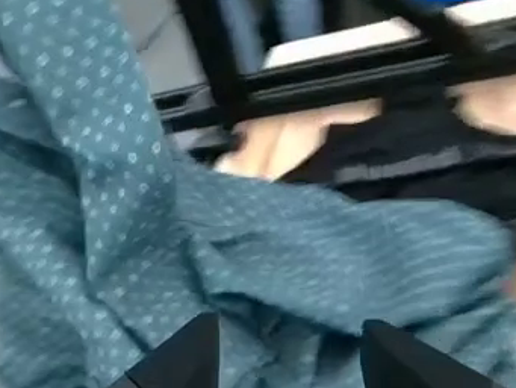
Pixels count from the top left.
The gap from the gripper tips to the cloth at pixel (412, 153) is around 257 mm.
